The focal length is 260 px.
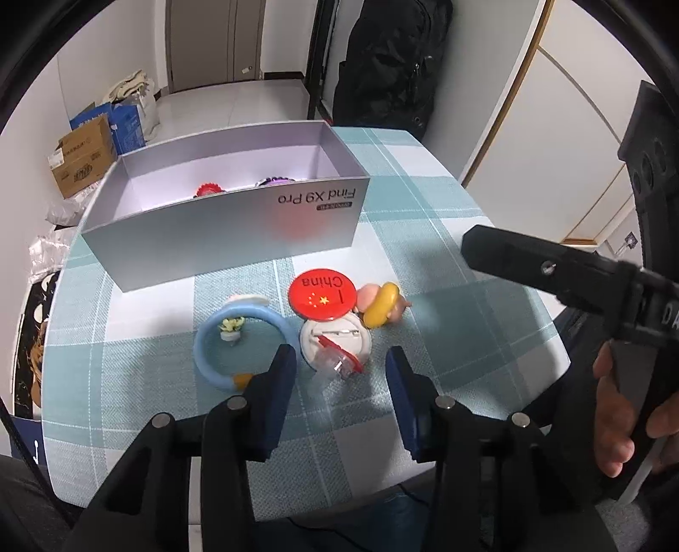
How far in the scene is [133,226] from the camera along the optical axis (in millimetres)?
108

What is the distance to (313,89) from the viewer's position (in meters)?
0.79

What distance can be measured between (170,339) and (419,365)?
0.15m

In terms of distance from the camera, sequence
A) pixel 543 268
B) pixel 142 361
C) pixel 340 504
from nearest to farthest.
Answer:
pixel 543 268 → pixel 340 504 → pixel 142 361

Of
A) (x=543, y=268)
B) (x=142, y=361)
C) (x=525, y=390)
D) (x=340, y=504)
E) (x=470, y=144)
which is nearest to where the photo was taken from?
(x=543, y=268)

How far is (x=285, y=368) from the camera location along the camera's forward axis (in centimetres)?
9.7

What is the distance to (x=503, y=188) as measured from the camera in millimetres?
480

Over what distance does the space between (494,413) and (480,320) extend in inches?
2.78

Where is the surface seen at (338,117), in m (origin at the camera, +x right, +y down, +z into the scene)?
(-0.003, -0.407, 0.524)

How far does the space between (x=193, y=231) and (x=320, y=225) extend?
0.08m

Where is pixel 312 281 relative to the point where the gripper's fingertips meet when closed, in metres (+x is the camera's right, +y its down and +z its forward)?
(-0.017, -0.040, 0.036)

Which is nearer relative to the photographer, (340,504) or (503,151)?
(340,504)

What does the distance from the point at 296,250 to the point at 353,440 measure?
0.414 ft

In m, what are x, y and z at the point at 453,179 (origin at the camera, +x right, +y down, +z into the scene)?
(0.142, -0.137, 0.282)

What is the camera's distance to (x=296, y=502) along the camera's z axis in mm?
98

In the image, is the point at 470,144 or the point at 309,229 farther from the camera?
the point at 470,144

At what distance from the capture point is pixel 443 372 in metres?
0.15

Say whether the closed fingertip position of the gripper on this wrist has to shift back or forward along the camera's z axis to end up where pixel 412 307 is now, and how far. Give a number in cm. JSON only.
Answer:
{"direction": "forward", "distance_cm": 4.3}

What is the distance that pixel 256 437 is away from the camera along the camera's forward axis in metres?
0.07

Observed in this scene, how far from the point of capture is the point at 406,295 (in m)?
0.18

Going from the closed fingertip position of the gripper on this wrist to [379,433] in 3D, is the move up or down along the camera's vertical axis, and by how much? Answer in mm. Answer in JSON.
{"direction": "down", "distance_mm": 43}

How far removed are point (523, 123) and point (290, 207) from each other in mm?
488

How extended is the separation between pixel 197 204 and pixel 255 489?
150 millimetres

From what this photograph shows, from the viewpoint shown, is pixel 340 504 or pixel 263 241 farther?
pixel 263 241

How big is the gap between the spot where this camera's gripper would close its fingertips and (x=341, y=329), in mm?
24

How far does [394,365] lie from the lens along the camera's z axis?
10.2cm

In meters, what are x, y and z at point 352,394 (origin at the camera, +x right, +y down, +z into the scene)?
(0.007, 0.057, 0.136)
